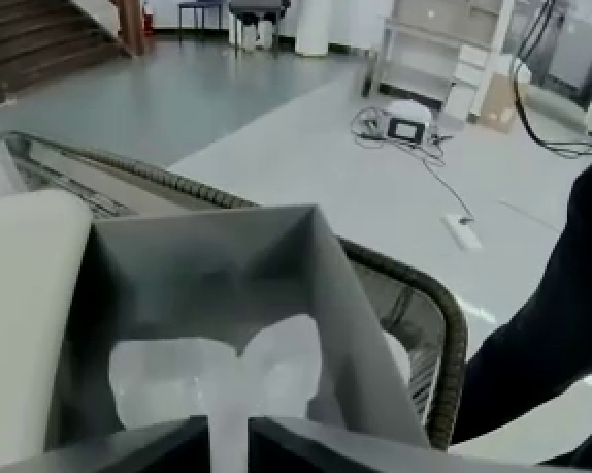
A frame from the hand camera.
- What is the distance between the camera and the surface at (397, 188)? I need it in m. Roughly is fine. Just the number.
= 1.6
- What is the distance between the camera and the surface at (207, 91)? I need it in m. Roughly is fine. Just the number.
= 1.7
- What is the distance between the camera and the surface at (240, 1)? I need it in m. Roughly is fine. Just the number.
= 2.1
